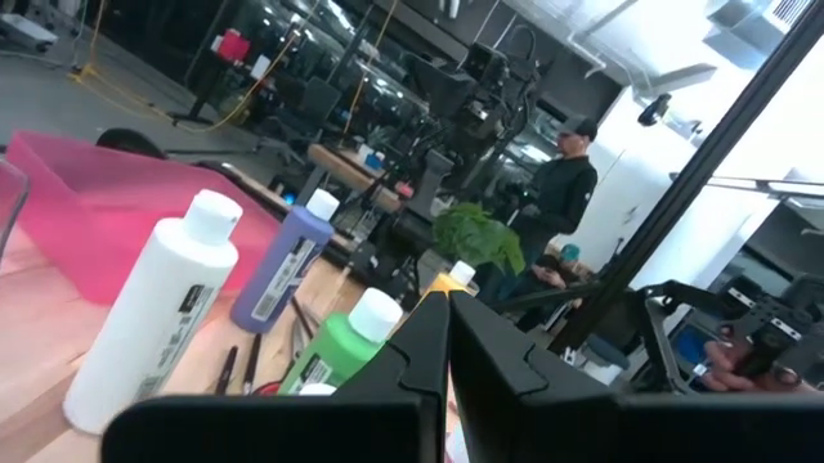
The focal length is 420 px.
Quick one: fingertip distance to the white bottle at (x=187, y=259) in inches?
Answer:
Around 7.2 inches
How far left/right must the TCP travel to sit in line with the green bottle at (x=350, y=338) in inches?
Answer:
Left by 1.9 inches
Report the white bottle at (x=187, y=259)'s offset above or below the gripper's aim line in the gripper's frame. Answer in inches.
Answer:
Down by 1.4 inches
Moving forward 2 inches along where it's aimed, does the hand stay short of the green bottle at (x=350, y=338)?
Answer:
Yes
